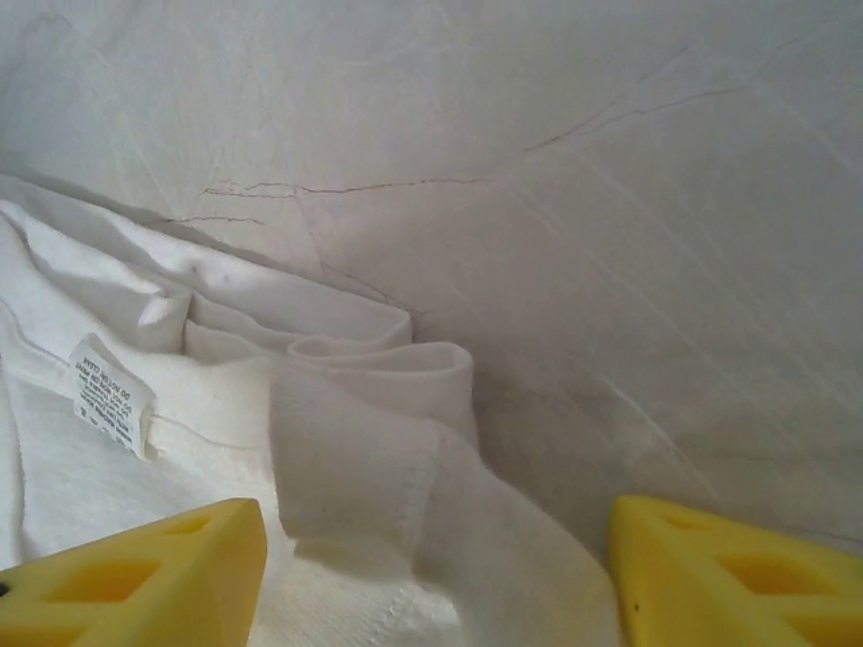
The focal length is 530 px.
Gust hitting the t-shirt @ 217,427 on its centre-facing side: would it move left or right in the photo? Left.
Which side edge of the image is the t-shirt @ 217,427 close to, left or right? Left.
